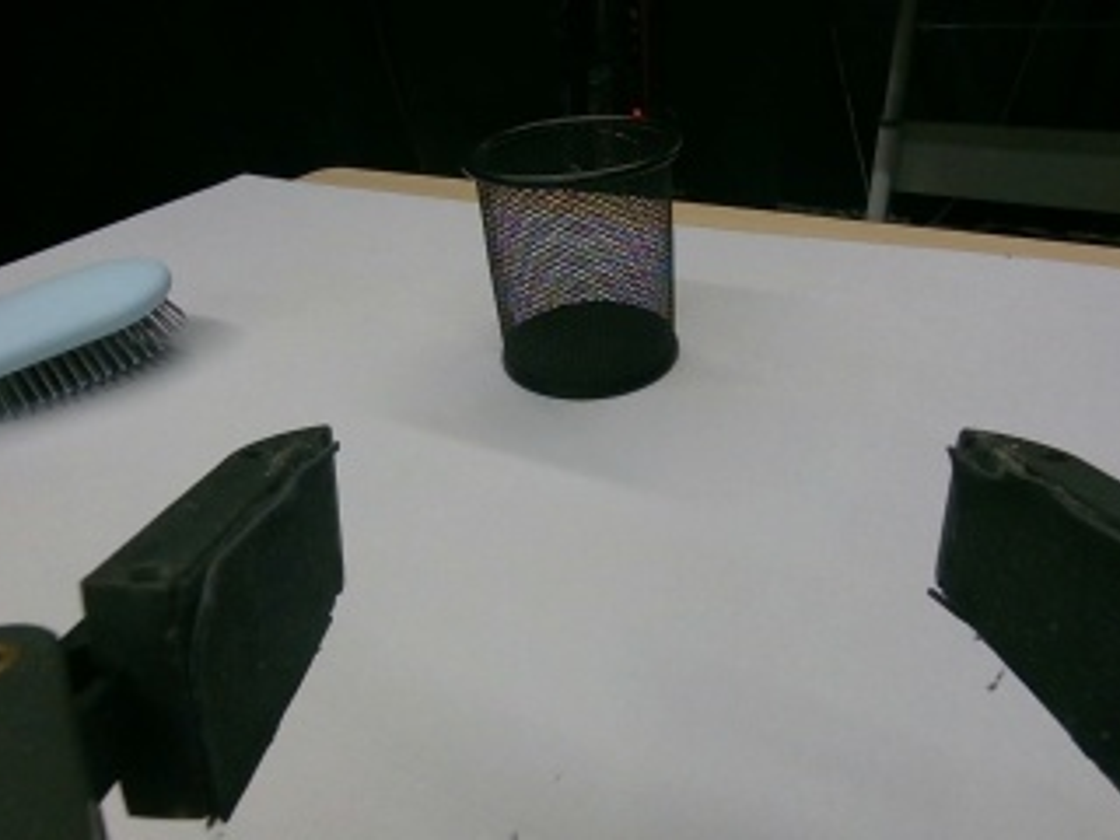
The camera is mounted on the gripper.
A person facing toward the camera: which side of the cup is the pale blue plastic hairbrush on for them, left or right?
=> Right
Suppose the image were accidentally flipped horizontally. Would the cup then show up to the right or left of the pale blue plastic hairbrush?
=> Left
